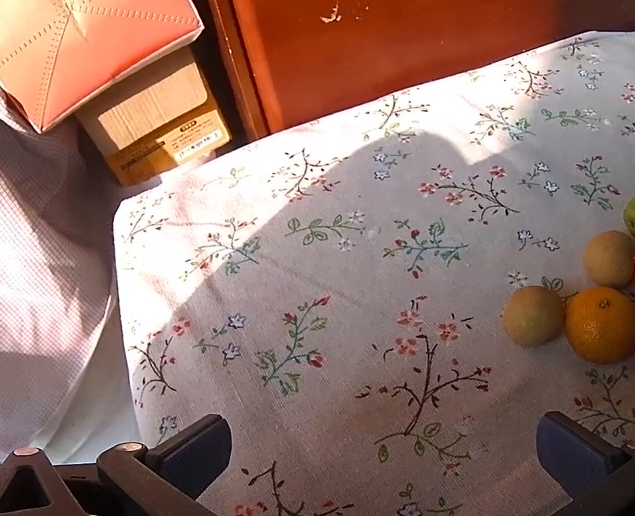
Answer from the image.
(1) how far away is the surface at column 163, row 171 from the surface at column 236, row 145
1. 6 in 2. 3 in
Solution: 2. 3 in
(2) Tell me how far into the scene the surface at column 345, row 221 sits, measured from the camera.
1. 11 in 2. 5 in
Solution: 1. 11 in
(3) Q: distance between the surface at column 128, row 49 and the surface at column 345, row 221?
1. 9 in 2. 13 in
Solution: 1. 9 in
(4) Checking: how far is the surface at column 203, row 373 from my camera right now?
1. 8 in 2. 15 in 3. 5 in 4. 3 in
Solution: 1. 8 in
(5) More than 24 in between the camera and the surface at column 175, row 13?
1. No 2. Yes
Solution: 1. No
